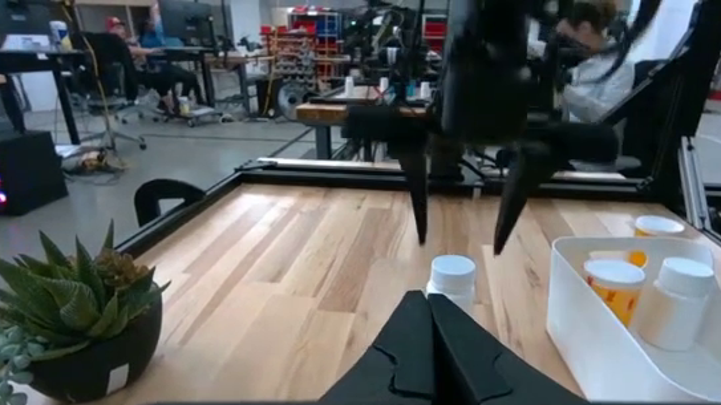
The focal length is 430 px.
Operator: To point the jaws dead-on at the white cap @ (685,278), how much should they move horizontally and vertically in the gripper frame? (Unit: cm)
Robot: Right by 22.2 centimeters, then down by 8.7 centimeters.
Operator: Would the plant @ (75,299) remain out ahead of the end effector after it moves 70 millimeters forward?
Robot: Yes.
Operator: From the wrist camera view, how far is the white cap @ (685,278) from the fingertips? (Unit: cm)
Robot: About 32.0 centimeters.
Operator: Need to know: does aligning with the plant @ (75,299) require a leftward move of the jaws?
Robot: Yes.
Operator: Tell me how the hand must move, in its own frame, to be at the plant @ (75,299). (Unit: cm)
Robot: Left by 20.1 centimeters, then down by 6.4 centimeters, then forward by 13.1 centimeters.
